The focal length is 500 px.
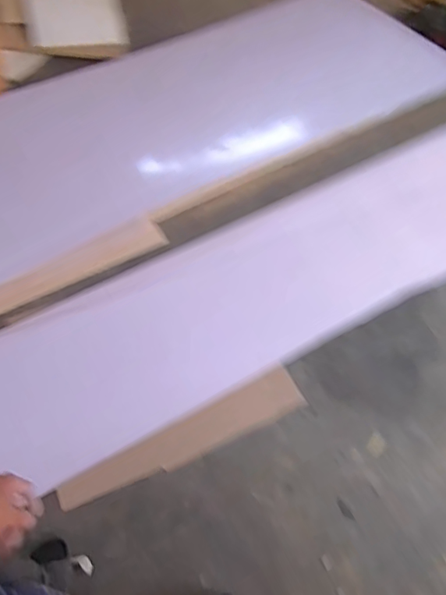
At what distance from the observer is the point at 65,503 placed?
1305mm

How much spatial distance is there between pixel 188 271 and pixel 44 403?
0.60 m

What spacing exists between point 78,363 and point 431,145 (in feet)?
5.35

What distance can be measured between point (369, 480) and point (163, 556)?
0.58 meters

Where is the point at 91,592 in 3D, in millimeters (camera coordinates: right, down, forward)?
(-325, 705, 1228)

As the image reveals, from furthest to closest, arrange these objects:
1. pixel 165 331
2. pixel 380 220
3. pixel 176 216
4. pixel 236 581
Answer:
1. pixel 380 220
2. pixel 176 216
3. pixel 165 331
4. pixel 236 581

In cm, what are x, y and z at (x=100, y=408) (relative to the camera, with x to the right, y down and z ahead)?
(-36.0, 31.3, 142.8)

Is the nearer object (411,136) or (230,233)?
(230,233)

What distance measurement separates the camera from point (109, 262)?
5.113 ft

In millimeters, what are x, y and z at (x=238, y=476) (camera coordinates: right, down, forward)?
(32, 478, 1406)

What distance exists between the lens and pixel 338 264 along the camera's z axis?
1.78 m

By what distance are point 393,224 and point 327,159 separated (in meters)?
0.36

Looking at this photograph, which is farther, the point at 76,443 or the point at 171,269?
the point at 171,269

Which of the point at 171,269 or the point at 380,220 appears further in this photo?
the point at 380,220

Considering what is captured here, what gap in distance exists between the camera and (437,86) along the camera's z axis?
2437mm

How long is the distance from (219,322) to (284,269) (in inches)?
12.08

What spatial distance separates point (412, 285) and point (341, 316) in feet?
1.03

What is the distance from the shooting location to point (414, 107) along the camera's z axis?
213.5 centimetres

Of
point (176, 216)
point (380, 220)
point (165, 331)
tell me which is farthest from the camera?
point (380, 220)

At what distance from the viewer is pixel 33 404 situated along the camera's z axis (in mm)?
1405

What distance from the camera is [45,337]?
4.817ft

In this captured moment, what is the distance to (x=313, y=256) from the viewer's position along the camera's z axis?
1770mm

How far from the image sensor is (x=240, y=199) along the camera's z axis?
6.076 feet
